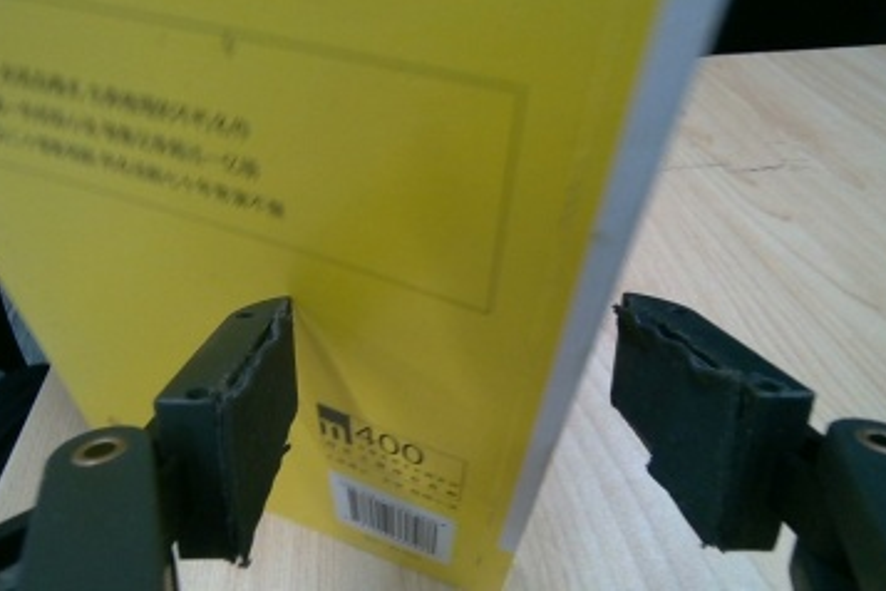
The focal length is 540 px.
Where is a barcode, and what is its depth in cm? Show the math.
Pixel: (373, 510)
Endpoints: (334, 495), (449, 542)
Size in the image = √((449 - 334)² + (542 - 495)²) = 124 px
Physical size ≈ 3.4 cm
Distance = focal length · physical size / size in the image = 540 · 3.4 / 124 = 14.8 cm
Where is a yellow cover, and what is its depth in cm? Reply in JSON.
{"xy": [202, 152], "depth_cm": 9.6}
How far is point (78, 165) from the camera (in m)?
0.11
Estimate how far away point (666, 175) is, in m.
0.31
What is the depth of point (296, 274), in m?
0.10
